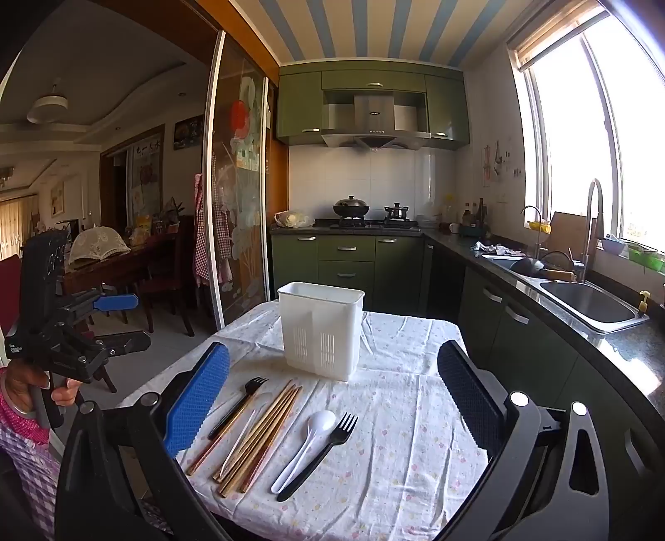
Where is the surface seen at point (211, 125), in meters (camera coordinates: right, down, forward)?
(-0.630, -0.790, 1.085)

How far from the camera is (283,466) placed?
260 mm

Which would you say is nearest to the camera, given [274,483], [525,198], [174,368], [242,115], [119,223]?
[274,483]

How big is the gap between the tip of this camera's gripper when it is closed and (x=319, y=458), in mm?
249

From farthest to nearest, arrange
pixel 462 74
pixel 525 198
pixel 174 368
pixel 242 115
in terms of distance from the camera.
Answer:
pixel 462 74 > pixel 242 115 > pixel 525 198 > pixel 174 368

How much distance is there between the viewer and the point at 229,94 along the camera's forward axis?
1.231 meters

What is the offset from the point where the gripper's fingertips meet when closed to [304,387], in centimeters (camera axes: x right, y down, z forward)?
(-4.7, 16.1, 29.2)

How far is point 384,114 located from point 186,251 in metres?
2.042

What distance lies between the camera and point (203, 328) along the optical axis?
2014mm

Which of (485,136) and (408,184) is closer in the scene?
(485,136)

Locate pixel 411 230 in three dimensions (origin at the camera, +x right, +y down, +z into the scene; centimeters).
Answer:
(66.6, -36.2, 200.5)

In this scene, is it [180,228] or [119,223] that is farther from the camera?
[119,223]

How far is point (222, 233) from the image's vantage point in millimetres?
1396

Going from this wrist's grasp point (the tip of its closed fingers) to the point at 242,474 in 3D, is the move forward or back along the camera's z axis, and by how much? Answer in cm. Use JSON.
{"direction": "forward", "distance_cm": 10.6}

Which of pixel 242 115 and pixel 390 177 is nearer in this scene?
pixel 242 115

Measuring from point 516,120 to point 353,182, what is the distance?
1667mm

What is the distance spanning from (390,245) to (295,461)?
6.245 feet

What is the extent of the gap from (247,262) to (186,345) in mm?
835

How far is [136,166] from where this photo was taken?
9.059 ft

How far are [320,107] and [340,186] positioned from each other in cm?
82.5

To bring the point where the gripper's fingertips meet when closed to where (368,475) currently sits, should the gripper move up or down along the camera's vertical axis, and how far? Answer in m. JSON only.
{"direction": "down", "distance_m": 0.214}

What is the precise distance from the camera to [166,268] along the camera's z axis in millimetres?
2048

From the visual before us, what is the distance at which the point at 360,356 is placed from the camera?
0.515 meters

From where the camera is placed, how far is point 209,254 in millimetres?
1268

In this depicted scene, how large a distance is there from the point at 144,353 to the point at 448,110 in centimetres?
327.1

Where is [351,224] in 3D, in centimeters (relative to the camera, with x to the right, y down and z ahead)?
(19.1, -45.1, 224.0)

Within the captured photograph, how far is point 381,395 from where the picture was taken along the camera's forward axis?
39.8cm
